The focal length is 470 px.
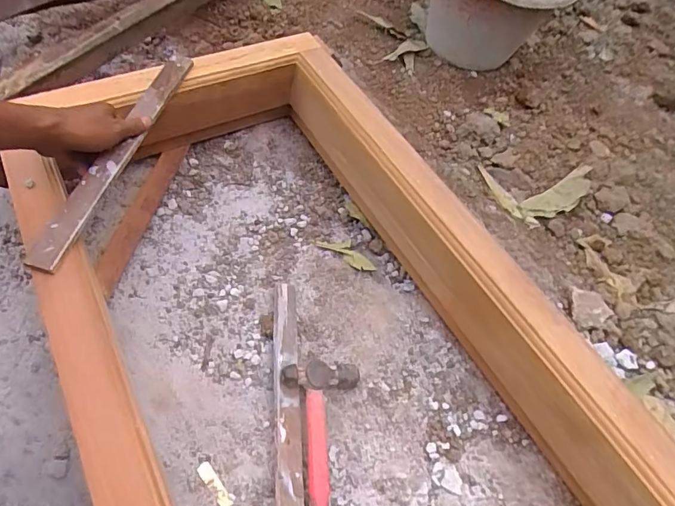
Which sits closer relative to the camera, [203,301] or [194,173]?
[203,301]

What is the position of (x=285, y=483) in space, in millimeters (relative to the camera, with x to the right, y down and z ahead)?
(-61, 257, 546)

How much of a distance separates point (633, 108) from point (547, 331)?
72.1 cm

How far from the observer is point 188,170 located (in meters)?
0.73

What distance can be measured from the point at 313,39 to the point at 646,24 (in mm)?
920

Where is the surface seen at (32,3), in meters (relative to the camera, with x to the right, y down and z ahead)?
(-0.536, -0.438, 0.728)

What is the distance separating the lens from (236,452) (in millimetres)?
576

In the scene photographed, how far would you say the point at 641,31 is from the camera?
3.804ft

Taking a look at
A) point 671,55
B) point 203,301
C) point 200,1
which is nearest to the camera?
point 203,301

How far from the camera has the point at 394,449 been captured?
1.959ft

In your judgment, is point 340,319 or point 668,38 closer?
point 340,319

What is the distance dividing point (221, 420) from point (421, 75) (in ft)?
2.49

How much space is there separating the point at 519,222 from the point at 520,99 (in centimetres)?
30.2

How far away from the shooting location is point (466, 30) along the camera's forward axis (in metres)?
0.94

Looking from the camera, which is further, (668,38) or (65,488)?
(668,38)

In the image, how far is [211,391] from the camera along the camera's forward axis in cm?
60.8

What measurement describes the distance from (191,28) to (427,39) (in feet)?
1.67

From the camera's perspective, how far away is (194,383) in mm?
608

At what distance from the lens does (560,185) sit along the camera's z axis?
2.893ft

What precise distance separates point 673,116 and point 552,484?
31.21 inches

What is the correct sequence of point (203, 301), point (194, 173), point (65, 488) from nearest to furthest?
point (65, 488) < point (203, 301) < point (194, 173)

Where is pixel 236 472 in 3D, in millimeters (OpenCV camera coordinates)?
(-123, 259, 566)

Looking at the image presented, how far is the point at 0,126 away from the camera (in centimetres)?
39.8
